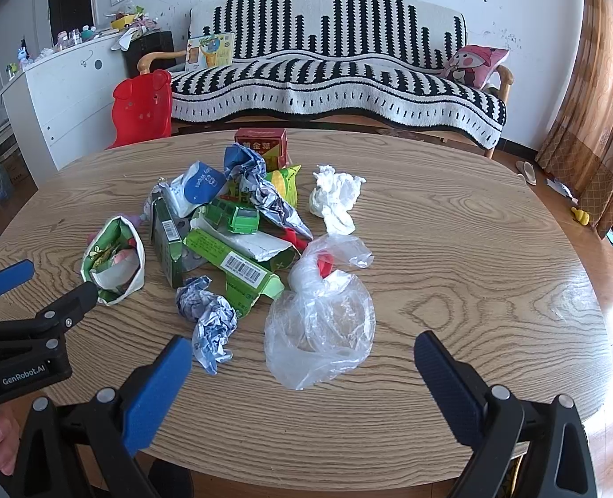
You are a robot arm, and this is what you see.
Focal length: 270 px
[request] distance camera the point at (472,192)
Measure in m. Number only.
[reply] 0.360
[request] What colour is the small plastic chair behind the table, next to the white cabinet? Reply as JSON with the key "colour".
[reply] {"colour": "red"}
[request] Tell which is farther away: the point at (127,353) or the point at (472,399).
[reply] point at (127,353)
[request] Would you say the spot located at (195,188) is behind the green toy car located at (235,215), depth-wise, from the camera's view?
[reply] yes
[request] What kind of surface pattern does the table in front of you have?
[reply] Wavy wood grain
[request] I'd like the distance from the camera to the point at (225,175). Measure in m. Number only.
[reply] 0.266
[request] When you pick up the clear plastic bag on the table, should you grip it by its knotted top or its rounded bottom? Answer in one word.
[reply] Top
